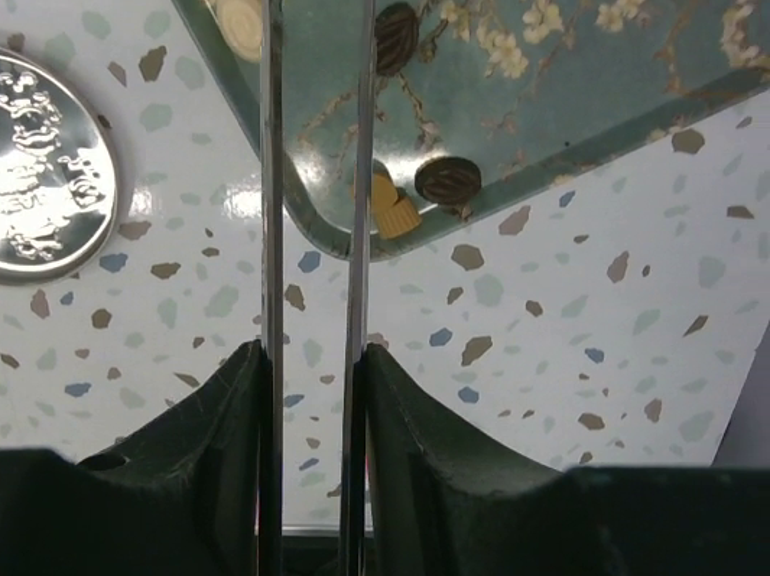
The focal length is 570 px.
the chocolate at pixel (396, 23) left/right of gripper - right
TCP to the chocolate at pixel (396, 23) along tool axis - 19.1 centimeters
